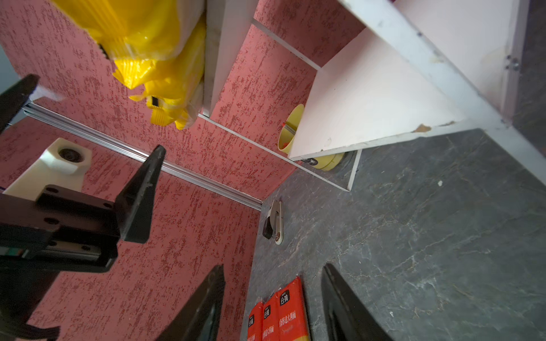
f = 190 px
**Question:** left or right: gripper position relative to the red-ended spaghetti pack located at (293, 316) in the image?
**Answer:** left

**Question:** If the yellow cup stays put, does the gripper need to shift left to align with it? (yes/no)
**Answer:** no

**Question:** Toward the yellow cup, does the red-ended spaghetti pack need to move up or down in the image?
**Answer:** up

